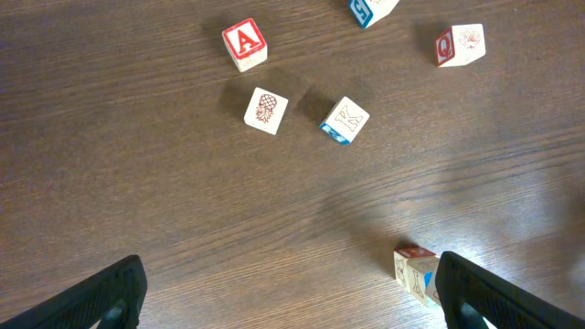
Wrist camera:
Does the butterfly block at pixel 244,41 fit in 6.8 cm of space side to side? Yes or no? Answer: yes
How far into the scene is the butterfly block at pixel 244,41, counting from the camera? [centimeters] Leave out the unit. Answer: 26.1
